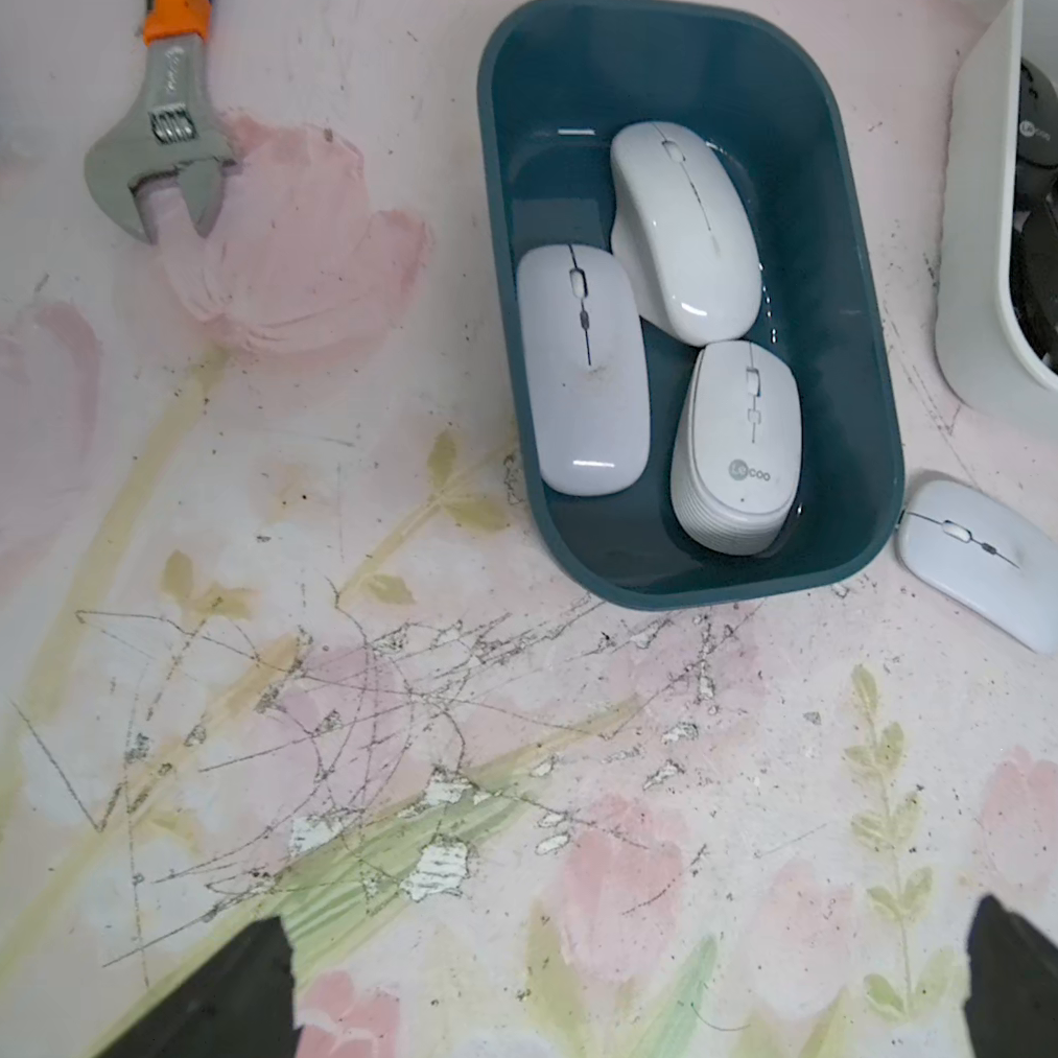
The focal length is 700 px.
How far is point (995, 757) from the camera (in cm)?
37.4
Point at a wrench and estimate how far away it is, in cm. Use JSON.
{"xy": [164, 140], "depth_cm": 29.3}
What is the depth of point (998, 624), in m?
0.363
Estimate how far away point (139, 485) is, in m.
0.285
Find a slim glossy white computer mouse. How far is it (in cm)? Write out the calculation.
Position in the image: (979, 554)
Edge pixels: (966, 605), (1022, 517)
Apparent size = sqrt((1022 - 966)^2 + (605 - 517)^2) = 104 px
Actual size ≈ 5.6 cm
Depth = focal length * actual size / apparent size = 700 * 5.6 / 104 = 37.7 cm
